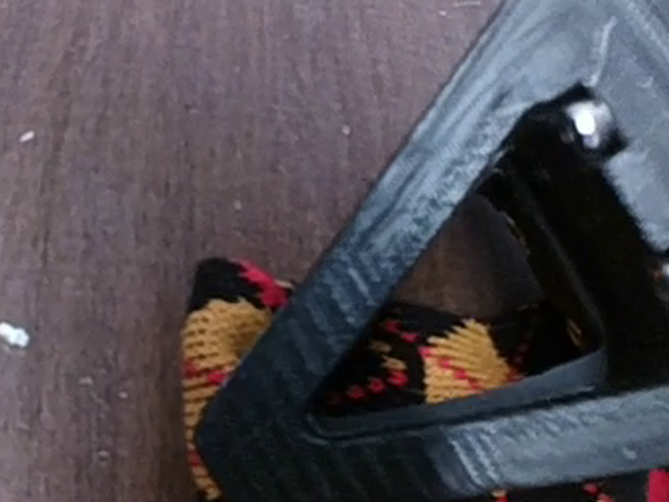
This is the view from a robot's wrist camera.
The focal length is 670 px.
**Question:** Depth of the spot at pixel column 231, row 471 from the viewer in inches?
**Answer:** 3.3

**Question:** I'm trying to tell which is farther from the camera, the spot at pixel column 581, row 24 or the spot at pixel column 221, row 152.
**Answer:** spot at pixel column 221, row 152

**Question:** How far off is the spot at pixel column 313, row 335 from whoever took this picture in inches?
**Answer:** 3.2

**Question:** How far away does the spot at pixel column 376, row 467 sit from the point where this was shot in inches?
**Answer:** 3.2

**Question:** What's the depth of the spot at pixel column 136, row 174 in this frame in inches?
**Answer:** 4.2

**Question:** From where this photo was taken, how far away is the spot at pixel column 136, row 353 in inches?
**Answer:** 3.8

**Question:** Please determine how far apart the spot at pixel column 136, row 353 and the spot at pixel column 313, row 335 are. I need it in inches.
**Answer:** 1.3

